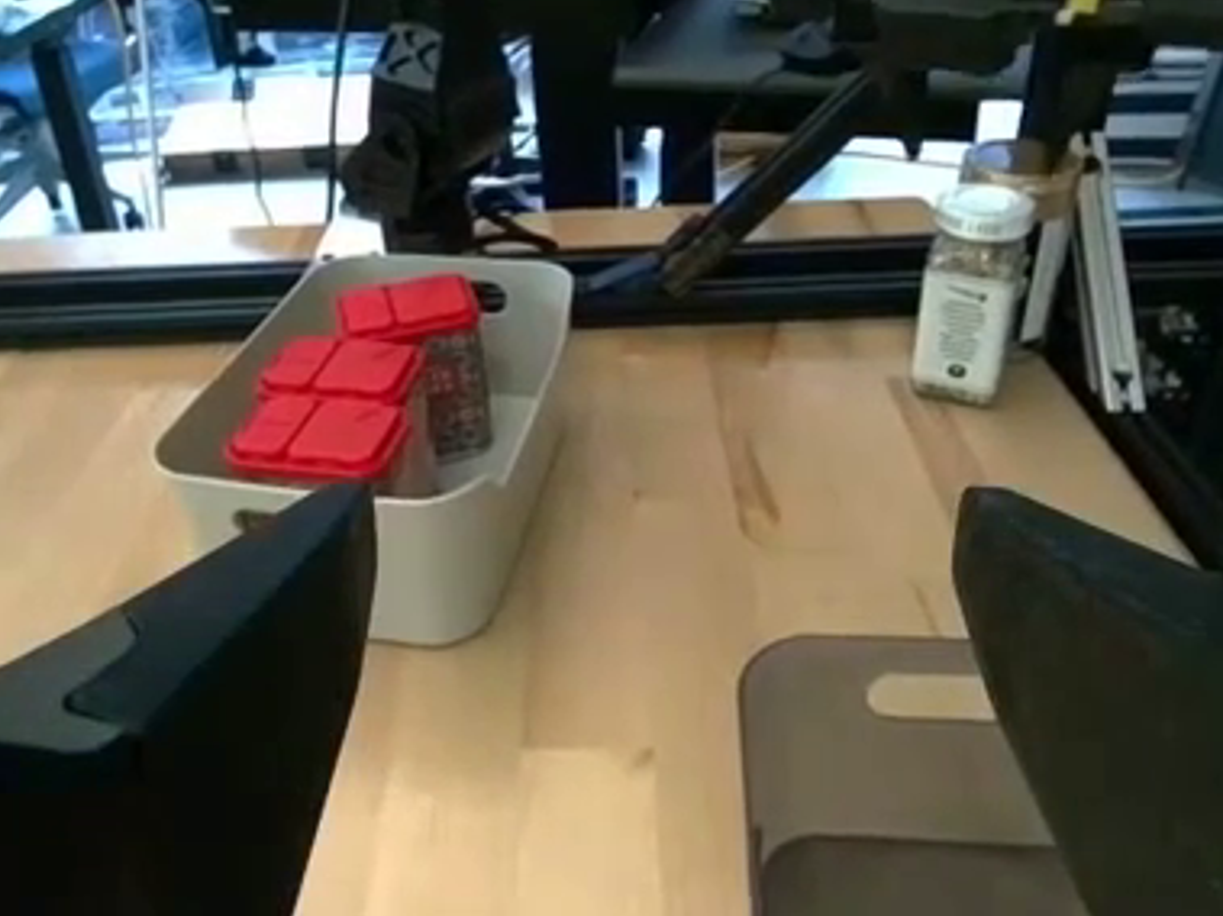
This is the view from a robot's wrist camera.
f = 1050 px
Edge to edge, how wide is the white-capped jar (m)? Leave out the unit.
0.043
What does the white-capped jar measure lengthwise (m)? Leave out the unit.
0.111
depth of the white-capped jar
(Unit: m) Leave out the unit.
0.506
